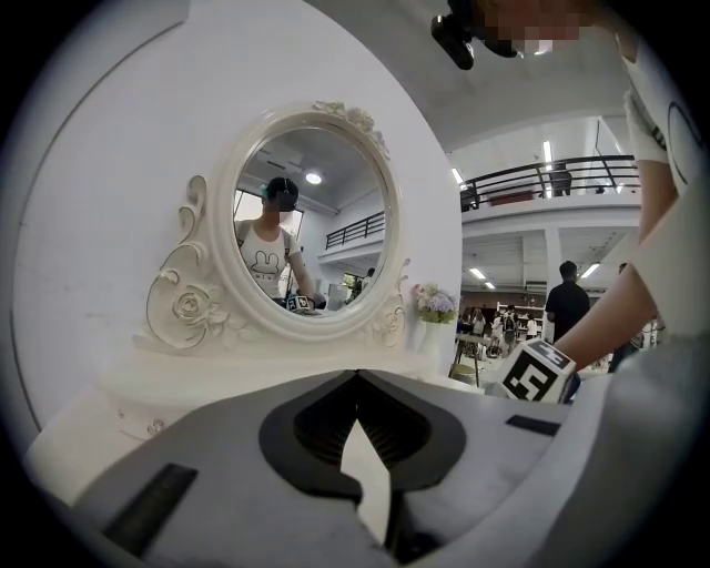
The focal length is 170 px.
Given the spot at column 234, row 372 and the spot at column 398, row 171, return the one farther from the camera.
Farther: the spot at column 398, row 171
Depth ordering question: the spot at column 253, row 373 in front of the spot at column 472, row 215 relative to the camera? Return a boolean.
true
Need depth of the spot at column 345, row 208 from the camera. (in inches)
The camera is 18.5 in from the spot at column 345, row 208.
Quick one: depth of the spot at column 231, row 181, in inches?
Roughly 9.5 in from the viewpoint.
Estimate the distance from the camera to the spot at column 381, row 351. (in inches)
20.2 in or so.
Measure how far the spot at column 231, row 181 and the spot at column 381, row 351 are from each other. (in inches)
Estimated: 22.9 in.
